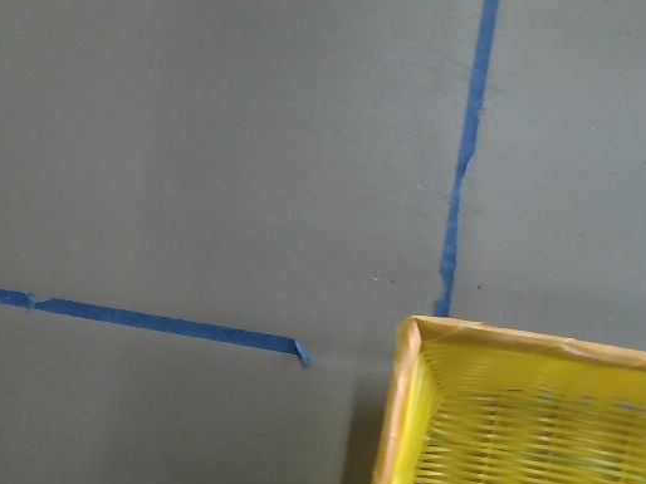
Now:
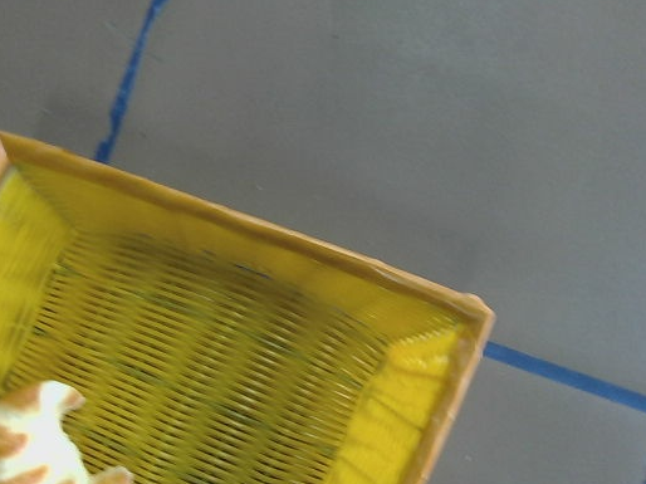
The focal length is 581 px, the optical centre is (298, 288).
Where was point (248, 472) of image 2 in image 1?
out of view
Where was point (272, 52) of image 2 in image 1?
[588, 187]
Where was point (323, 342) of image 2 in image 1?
out of view
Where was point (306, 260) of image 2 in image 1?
out of view
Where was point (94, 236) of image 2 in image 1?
[460, 399]
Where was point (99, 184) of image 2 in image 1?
[524, 352]
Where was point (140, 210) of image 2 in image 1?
[547, 370]
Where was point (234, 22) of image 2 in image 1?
[544, 165]
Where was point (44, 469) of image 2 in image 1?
out of view
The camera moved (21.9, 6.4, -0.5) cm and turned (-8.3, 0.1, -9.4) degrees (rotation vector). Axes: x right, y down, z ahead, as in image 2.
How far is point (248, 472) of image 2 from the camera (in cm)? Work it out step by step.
Match in image 1: out of view, so can't triangulate
Depth ≈ 36.5 cm
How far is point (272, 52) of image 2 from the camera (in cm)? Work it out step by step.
Match in image 1: (588, 187)
Lens distortion: small
Corrected for the turn = (588, 187) rotated by (8.3, -0.1, 9.4) degrees = (616, 149)
Disparity in x = 616 - 272 = 344 px
Pixels from centre = 616 - 298 = 318 px
Depth = (focal length · move right - pixels from centre · move ahead) / disparity = (581 · 21.9 - 318 · (-0.5)) / 344 = (12723.9 - (-159)) / 344 = 12882.9 / 344 = 37.5 cm
